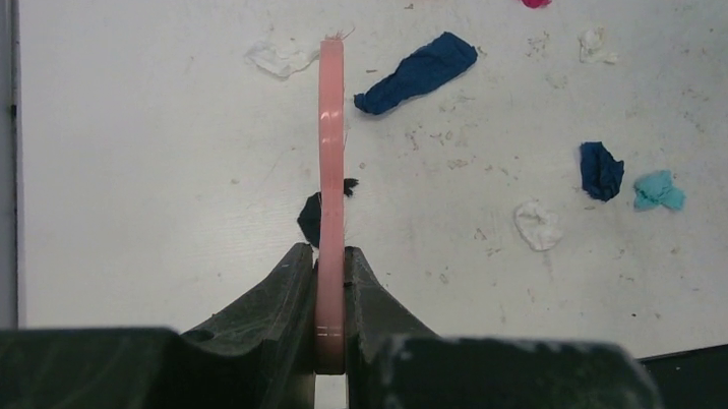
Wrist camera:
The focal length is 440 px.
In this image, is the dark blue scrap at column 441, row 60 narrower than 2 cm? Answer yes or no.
No
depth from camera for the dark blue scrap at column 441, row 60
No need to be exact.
I'd say 48 cm.
